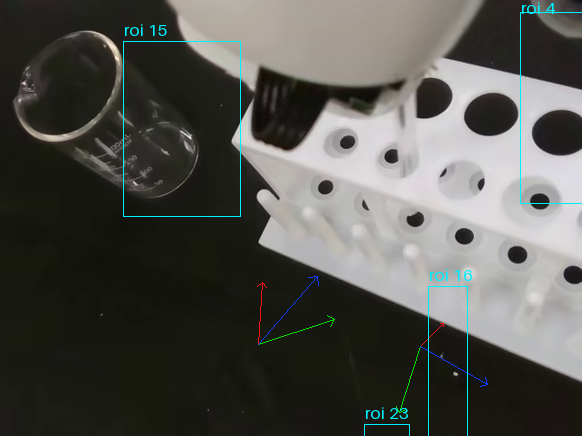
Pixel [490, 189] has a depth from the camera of 23.2 cm.
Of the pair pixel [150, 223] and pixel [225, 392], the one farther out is pixel [150, 223].
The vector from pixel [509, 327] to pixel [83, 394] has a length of 25.9 cm.
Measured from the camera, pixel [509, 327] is 29.1 cm away.
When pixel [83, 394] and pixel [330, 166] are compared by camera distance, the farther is pixel [83, 394].
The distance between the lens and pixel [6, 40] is 48.4 cm.
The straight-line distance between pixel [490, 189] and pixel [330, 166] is 7.0 cm.
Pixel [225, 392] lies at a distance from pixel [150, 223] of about 12.6 cm.
